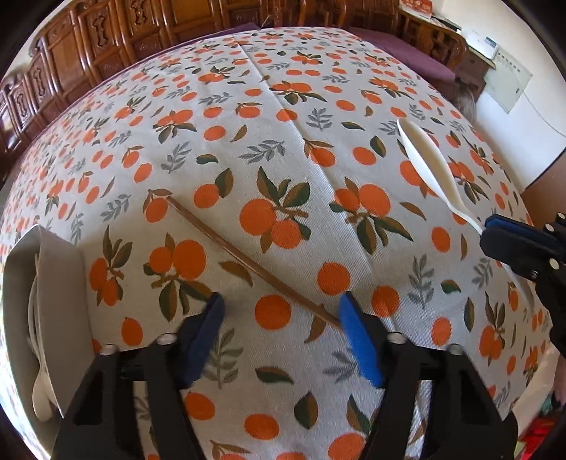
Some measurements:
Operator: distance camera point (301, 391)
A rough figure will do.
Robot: 10 centimetres
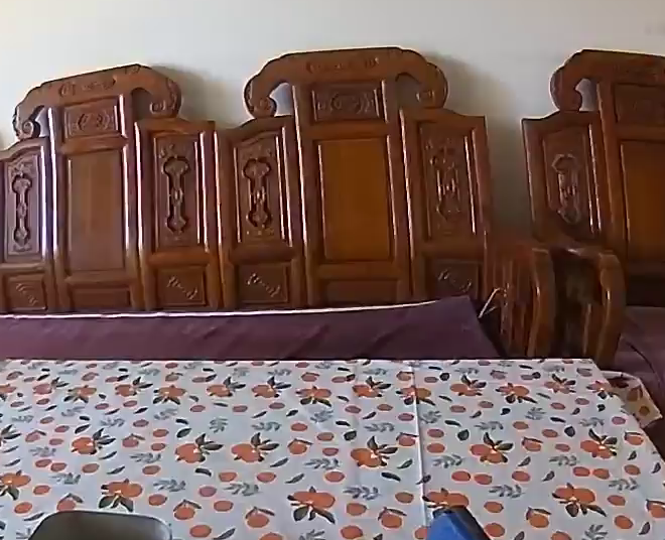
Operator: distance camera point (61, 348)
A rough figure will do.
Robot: 132 centimetres
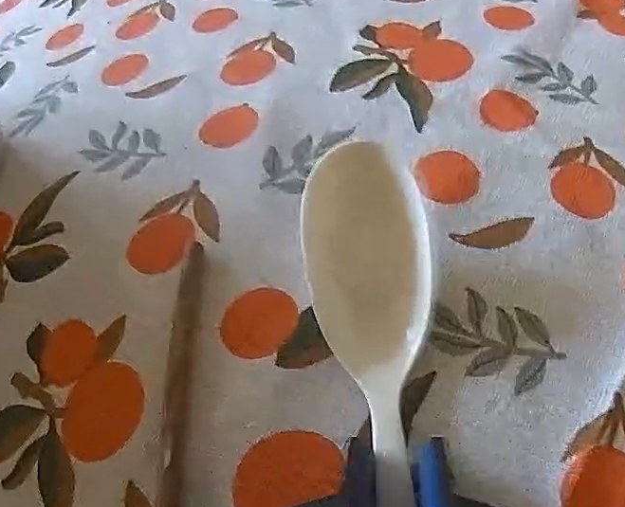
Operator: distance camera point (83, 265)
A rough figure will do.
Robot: 17 centimetres
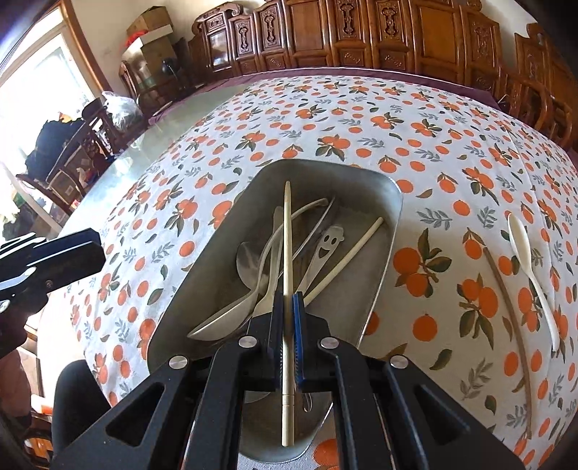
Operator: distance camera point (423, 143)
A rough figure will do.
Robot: 24 centimetres
